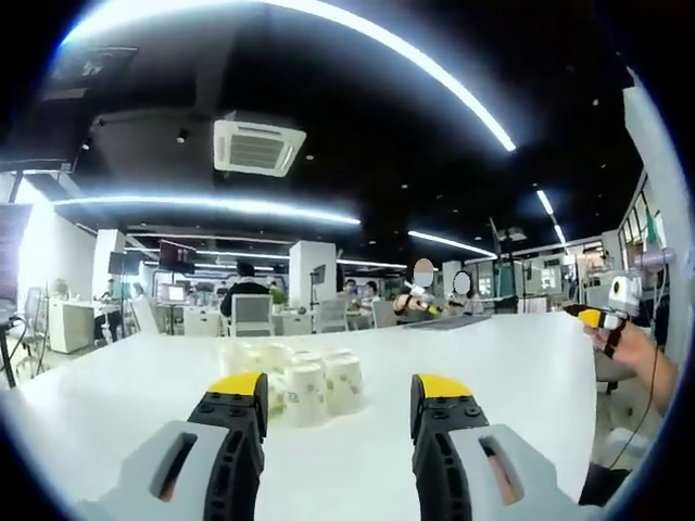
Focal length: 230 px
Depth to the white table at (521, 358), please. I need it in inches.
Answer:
17.8 in
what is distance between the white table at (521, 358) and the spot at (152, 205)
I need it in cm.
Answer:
574.2 cm
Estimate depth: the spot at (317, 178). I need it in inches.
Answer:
131.2 in
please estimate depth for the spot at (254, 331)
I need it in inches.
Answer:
94.9 in
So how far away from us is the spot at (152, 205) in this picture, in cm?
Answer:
348.8 cm
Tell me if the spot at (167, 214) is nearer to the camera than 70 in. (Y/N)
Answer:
N
